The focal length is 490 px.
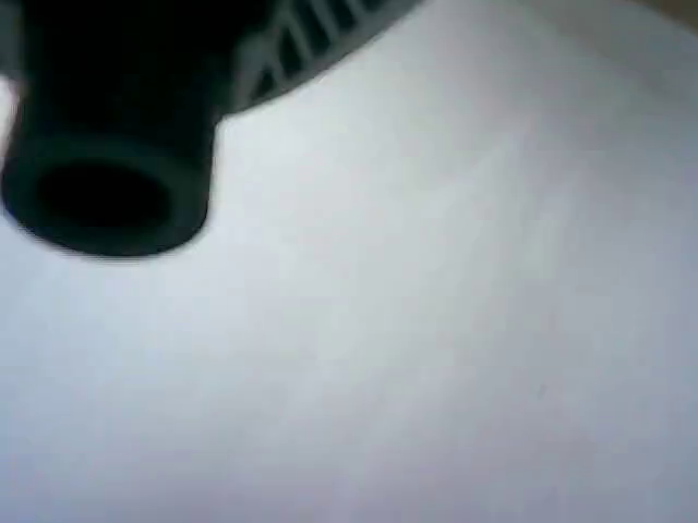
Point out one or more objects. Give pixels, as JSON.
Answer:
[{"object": "black tubular sleeve", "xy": [104, 202]}]

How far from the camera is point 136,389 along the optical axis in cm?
22.8

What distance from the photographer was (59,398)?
0.735 feet

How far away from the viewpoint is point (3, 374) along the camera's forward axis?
221 mm

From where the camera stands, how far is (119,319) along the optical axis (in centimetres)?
22.2

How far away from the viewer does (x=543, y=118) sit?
22.5cm

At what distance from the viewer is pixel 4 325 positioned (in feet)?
0.715

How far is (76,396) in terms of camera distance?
22.5 centimetres
